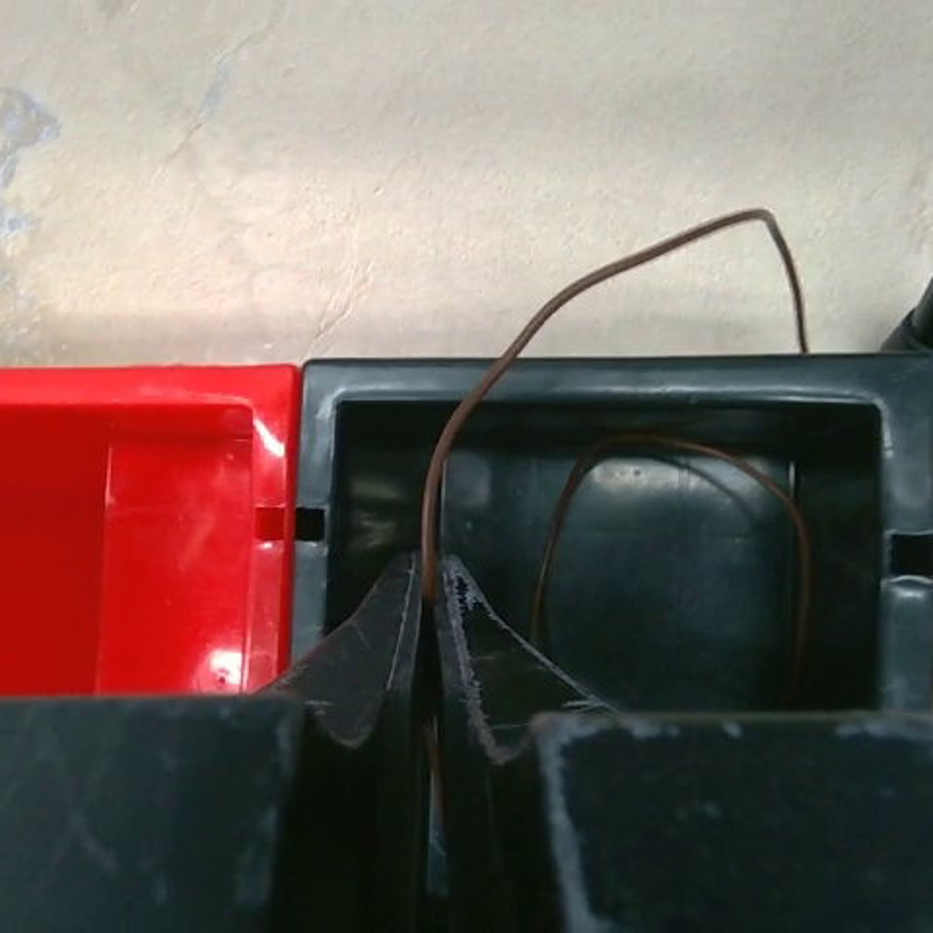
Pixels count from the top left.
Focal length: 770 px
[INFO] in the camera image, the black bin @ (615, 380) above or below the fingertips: above
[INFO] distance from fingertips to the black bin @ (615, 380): 5.1 cm
